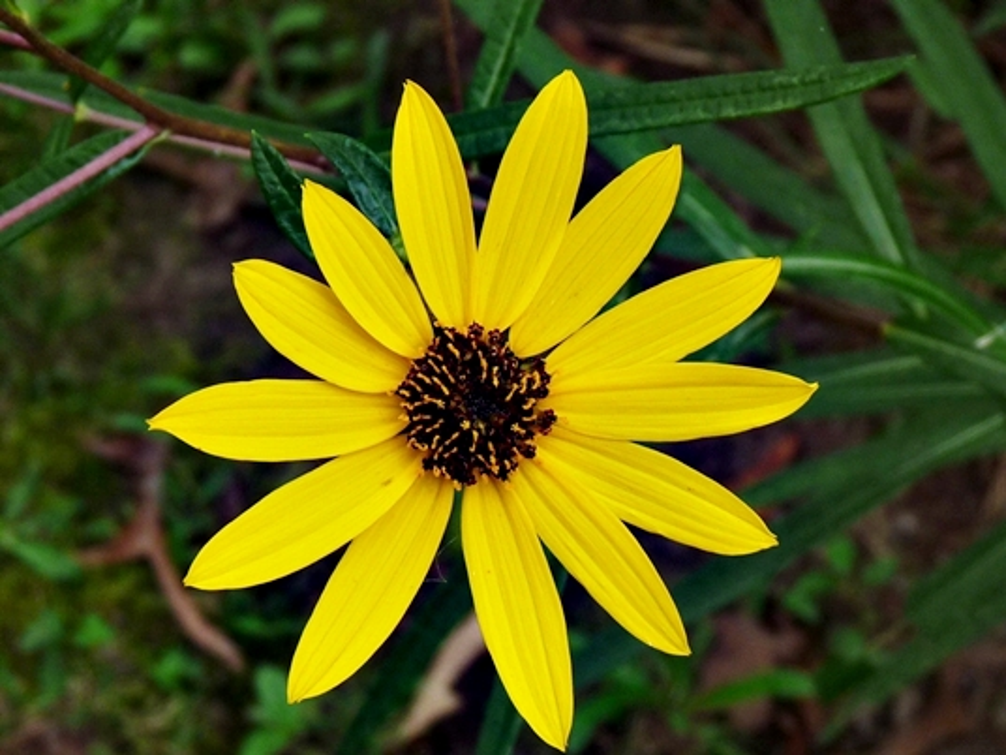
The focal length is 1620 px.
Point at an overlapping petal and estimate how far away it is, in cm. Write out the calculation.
Location: (518, 609)
Edge pixels: (481, 481), (560, 748)
Size in the image = √((560 − 481)² + (748 − 481)²) = 278 px
Actual size ≈ 2.6 cm
Depth = focal length × actual size ÷ size in the image = 1620 × 2.6 ÷ 278 = 15.2 cm
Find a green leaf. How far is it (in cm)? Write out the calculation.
Location: (684, 100)
Edge pixels: (455, 134), (901, 70)
Size in the image = √((901 − 455)² + (134 − 70)²) = 451 px
Actual size ≈ 4.4 cm
Depth = focal length × actual size ÷ size in the image = 1620 × 4.4 ÷ 451 = 15.8 cm
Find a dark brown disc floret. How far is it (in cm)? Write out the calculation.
Location: (473, 404)
Edge pixels: (455, 329), (490, 476)
Size in the image = √((490 − 455)² + (476 − 329)²) = 151 px
Actual size ≈ 1.5 cm
Depth = focal length × actual size ÷ size in the image = 1620 × 1.5 ÷ 151 = 16.1 cm
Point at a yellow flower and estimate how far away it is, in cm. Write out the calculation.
Location: (488, 404)
Edge pixels: (291, 697), (680, 156)
Size in the image = √((680 − 291)² + (697 − 156)²) = 666 px
Actual size ≈ 6.2 cm
Depth = focal length × actual size ÷ size in the image = 1620 × 6.2 ÷ 666 = 15.1 cm
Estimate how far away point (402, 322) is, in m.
0.152
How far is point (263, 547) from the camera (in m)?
0.147
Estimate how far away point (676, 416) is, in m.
0.150
